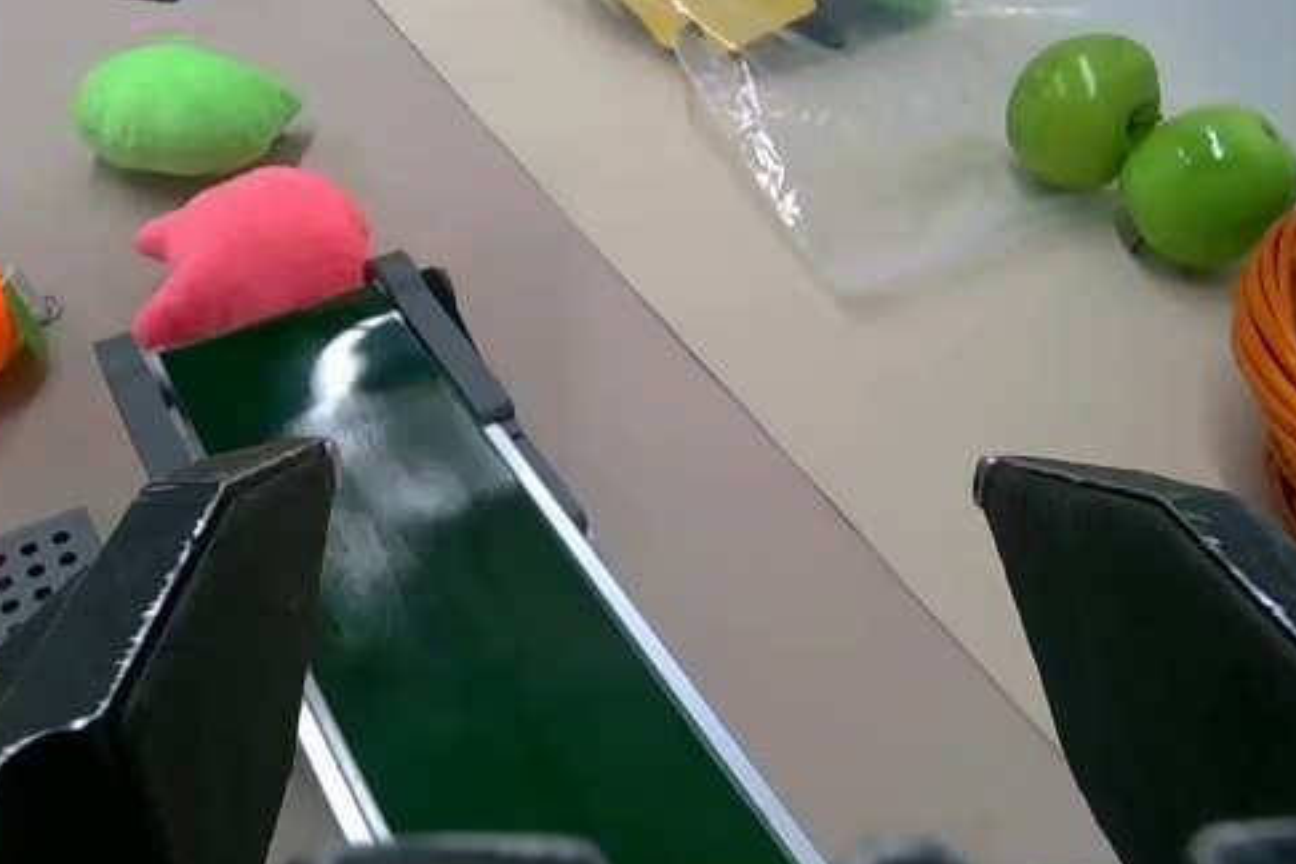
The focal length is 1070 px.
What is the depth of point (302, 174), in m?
0.45
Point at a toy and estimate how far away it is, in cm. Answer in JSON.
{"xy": [169, 105], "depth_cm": 48.1}
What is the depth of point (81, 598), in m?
0.07
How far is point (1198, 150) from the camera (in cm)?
48.4
